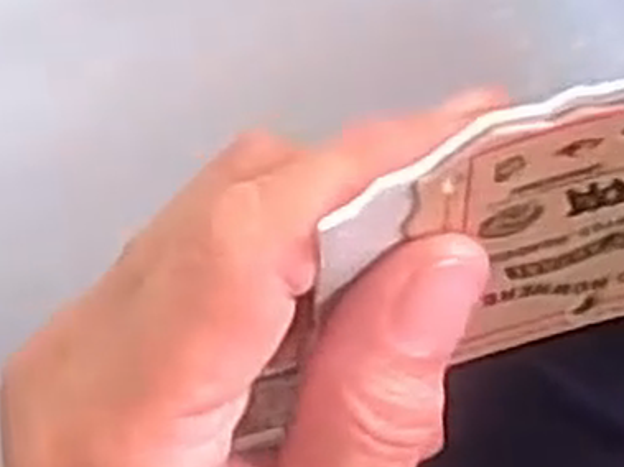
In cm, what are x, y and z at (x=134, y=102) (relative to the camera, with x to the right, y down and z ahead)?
(-3.7, -2.8, 29.0)

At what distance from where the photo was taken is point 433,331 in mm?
198

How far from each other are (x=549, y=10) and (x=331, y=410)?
0.11m

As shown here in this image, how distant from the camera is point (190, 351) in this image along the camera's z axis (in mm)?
187

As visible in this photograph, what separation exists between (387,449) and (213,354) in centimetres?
3.3

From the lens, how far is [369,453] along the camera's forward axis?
0.654 ft

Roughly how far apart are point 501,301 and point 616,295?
24 millimetres

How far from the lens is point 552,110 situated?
0.19 meters

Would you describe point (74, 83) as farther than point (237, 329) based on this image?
Yes

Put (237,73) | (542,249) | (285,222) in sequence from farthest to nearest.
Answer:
(237,73)
(542,249)
(285,222)

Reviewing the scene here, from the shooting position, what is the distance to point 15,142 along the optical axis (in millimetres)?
292

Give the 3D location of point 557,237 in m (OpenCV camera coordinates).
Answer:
(0.040, 0.001, 0.209)

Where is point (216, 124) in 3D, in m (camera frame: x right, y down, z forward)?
(-0.020, -0.024, 0.288)

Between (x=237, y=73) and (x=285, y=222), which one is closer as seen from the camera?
(x=285, y=222)

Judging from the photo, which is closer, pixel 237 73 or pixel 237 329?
pixel 237 329

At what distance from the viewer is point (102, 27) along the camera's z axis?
289mm

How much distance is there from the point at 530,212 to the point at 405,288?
25mm

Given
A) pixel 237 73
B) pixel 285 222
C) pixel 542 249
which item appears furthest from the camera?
pixel 237 73

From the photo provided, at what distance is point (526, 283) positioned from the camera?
217mm

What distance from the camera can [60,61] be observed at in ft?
0.95

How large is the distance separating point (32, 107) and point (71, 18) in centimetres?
2.1

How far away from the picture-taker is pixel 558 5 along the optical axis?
10.55 inches
